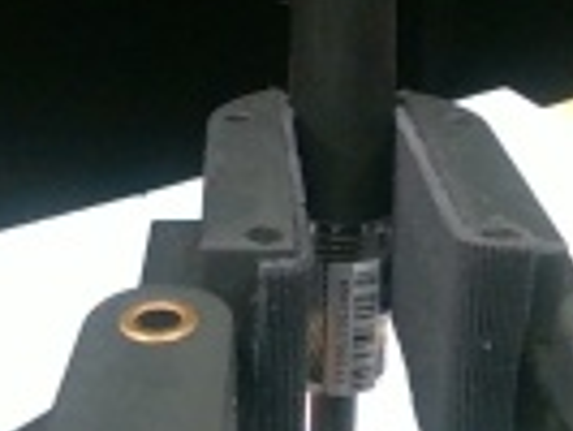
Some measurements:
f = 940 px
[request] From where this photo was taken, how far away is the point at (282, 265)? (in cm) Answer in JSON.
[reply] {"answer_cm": 7}
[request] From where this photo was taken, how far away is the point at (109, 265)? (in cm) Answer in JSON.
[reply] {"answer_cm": 47}
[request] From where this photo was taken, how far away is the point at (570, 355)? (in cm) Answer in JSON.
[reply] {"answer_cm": 7}
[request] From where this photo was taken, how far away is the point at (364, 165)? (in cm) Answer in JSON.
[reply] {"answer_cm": 11}
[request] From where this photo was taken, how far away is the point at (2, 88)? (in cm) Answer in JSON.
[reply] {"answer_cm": 84}
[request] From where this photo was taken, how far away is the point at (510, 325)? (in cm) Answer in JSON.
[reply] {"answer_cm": 8}
